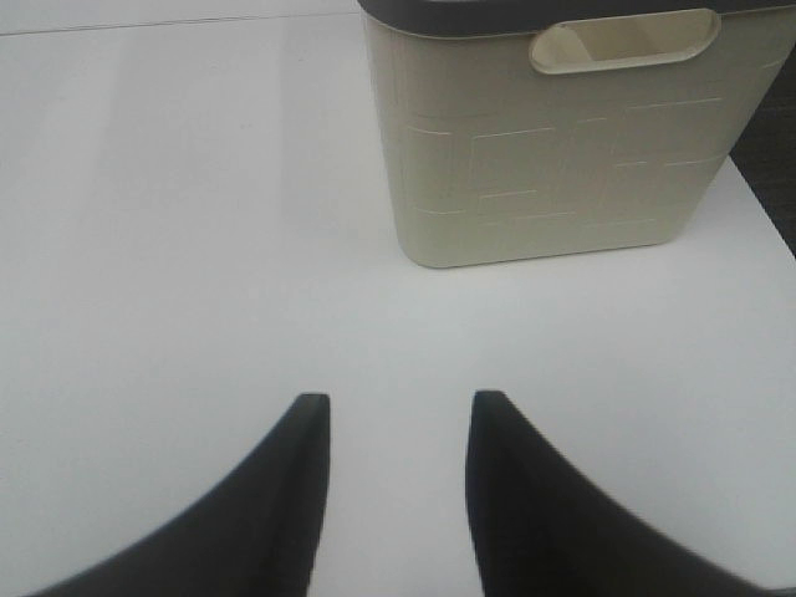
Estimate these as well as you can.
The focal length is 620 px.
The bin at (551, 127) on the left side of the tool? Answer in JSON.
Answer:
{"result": false}
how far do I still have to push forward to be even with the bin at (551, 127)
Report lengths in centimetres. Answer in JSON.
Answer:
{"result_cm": 24.1}
